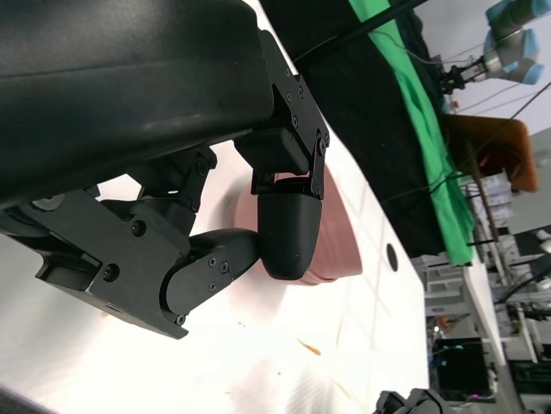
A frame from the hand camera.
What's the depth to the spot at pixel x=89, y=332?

About 19.2 cm from the camera.

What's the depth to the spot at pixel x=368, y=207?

About 64.3 cm from the camera.

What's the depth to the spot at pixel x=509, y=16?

About 107.5 cm from the camera.

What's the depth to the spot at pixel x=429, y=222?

About 103.3 cm from the camera.

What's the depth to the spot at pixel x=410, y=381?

About 58.2 cm from the camera.

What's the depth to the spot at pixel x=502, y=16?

About 109.0 cm from the camera.

